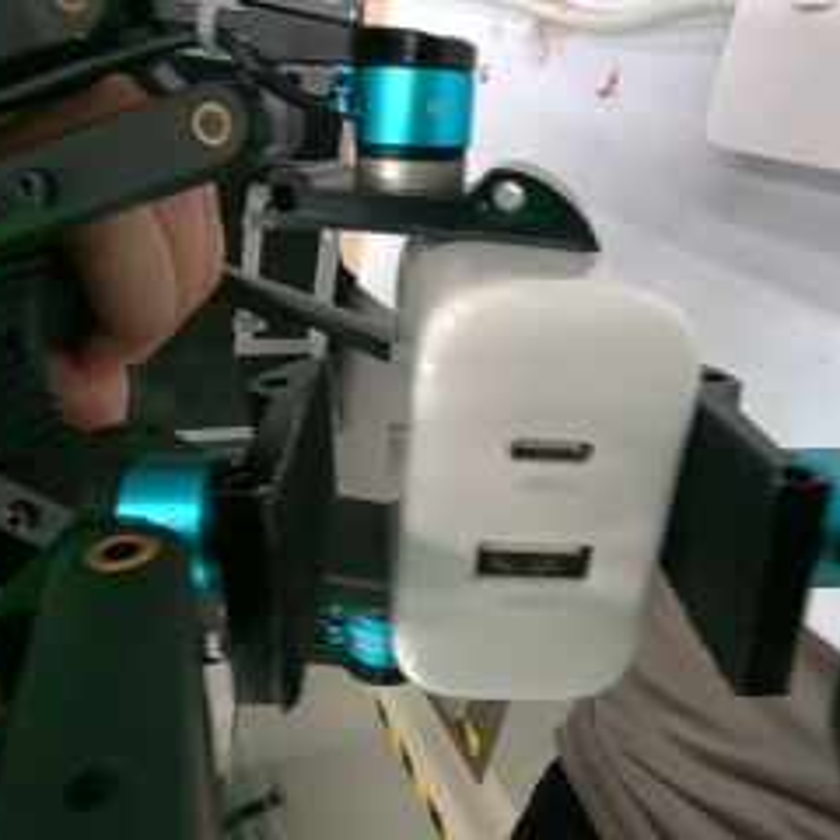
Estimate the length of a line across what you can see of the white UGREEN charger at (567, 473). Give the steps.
Real size ≈ 3.5 cm
Endpoints: (403, 467), (672, 478)
Size in pixels = √((672 − 403)² + (478 − 467)²) = 269 px
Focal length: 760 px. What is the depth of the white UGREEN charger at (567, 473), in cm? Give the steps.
Depth = focal length × real size / size in pixels = 760 × 3.5 / 269 = 9.9 cm
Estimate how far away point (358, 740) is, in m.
2.236
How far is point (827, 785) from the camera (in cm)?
39.4
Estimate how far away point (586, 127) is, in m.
0.312
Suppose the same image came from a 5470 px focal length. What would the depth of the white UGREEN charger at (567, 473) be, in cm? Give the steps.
Depth = focal length × real size / size in pixels = 5470 × 3.5 / 269 = 71.2 cm
